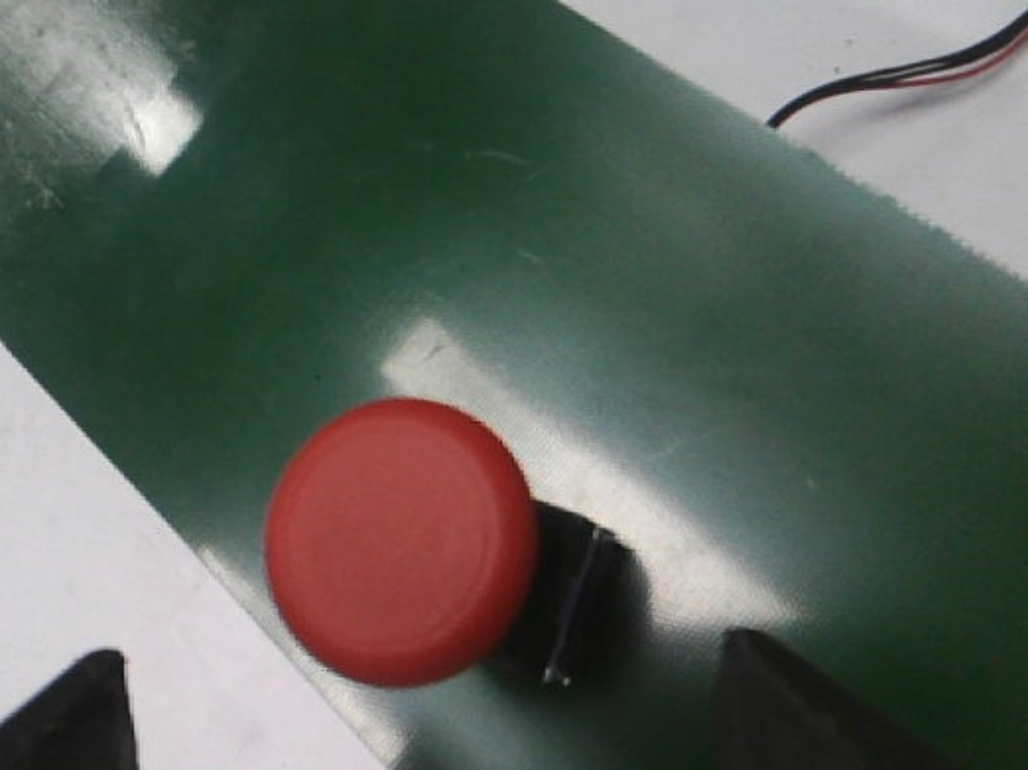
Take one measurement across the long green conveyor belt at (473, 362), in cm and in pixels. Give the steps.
Actual size ~ 14.7 cm
Opposite edges: (229, 584), (743, 118)
Size in pixels = sqrt((743 - 229)**2 + (584 - 118)**2) = 694 px
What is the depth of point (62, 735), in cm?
9.3
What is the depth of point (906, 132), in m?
0.255
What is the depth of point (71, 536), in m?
0.318
